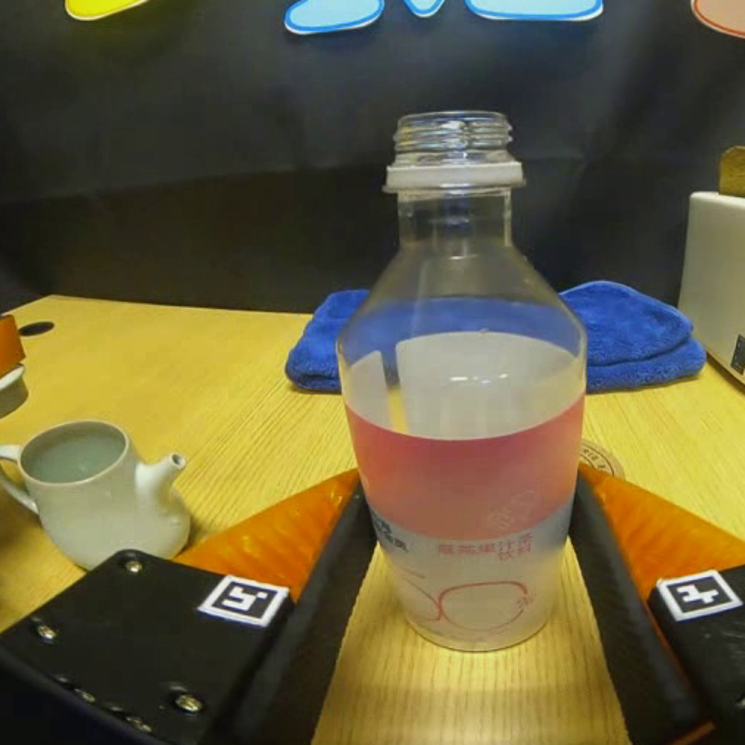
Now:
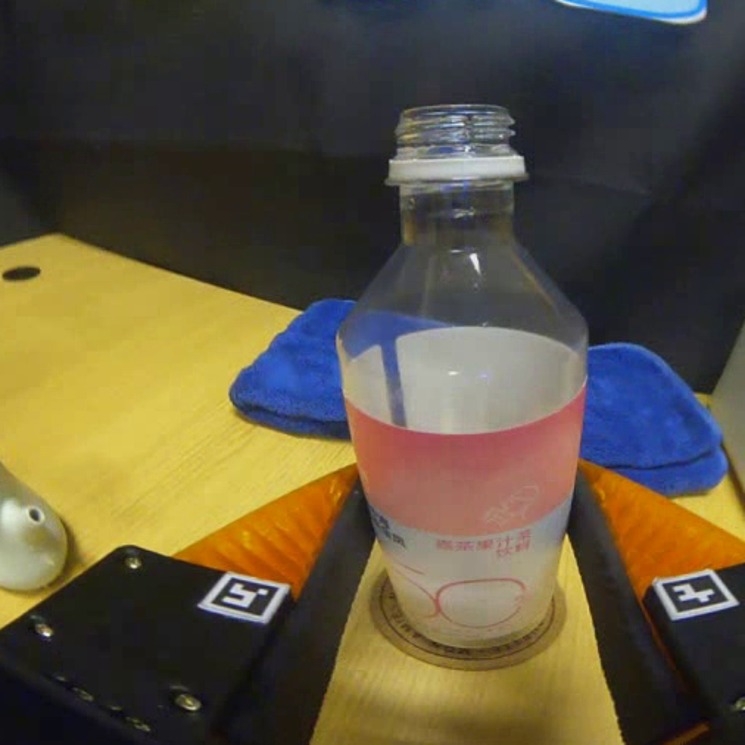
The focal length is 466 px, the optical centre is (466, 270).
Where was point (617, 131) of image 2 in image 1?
[550, 114]
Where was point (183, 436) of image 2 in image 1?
[255, 412]
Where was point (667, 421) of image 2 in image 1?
[645, 325]
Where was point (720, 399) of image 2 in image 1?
[687, 311]
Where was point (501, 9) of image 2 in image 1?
[441, 30]
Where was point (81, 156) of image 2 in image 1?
[72, 209]
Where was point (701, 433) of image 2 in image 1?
[674, 324]
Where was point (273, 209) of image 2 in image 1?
[273, 224]
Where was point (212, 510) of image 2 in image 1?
[302, 463]
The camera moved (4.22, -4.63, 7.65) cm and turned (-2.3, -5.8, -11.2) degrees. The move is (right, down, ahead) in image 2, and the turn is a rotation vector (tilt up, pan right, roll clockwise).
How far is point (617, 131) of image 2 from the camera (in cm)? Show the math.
Same point in image 1: (550, 114)
Lens distortion: too large to triangulate
Depth ≈ 36.9 cm
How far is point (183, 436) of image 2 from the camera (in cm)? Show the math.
Same point in image 1: (255, 412)
Lens distortion: too large to triangulate
Depth ≈ 24.5 cm
